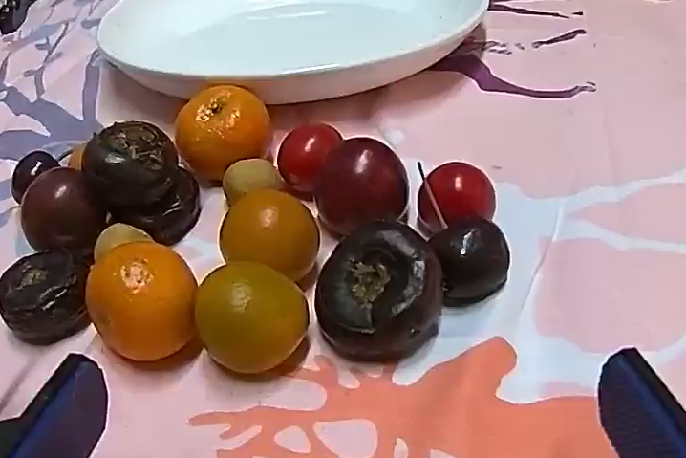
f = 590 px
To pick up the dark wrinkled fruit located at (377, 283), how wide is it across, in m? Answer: About 0.041 metres.
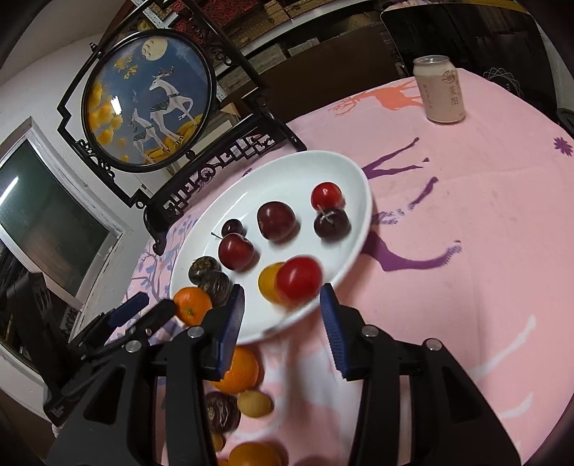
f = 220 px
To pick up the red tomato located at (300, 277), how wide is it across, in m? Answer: About 0.032 metres.
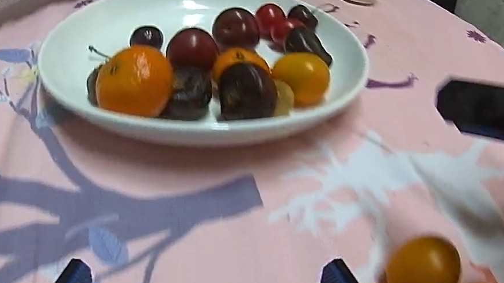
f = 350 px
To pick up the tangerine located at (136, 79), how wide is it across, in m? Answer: About 0.041 metres.
